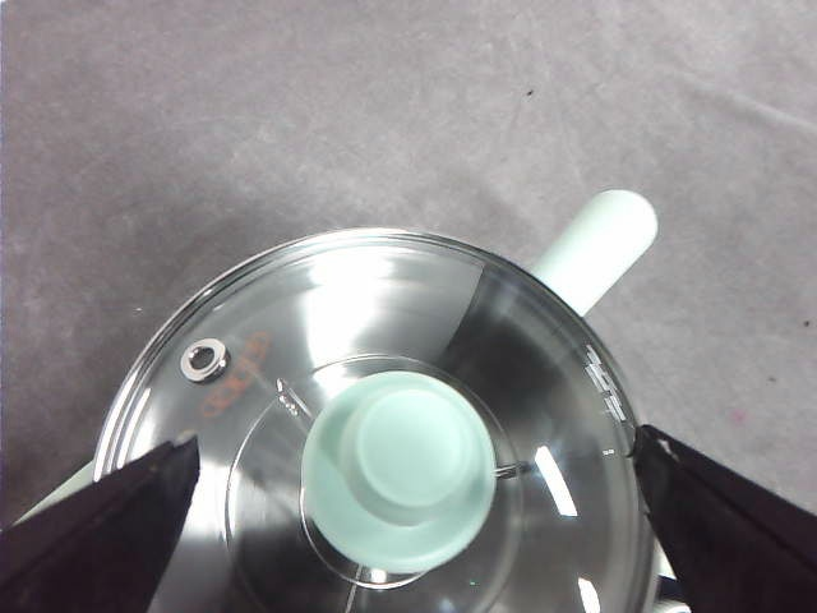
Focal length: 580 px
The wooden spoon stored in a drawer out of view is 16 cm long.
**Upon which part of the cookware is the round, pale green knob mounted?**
Lid

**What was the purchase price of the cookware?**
The photo cannot show that.

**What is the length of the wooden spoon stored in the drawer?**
The wooden spoon is 16 cm long.

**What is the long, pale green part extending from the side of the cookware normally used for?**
It is normally used for holding and lifting the cookware.

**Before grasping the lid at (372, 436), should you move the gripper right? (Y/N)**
N.

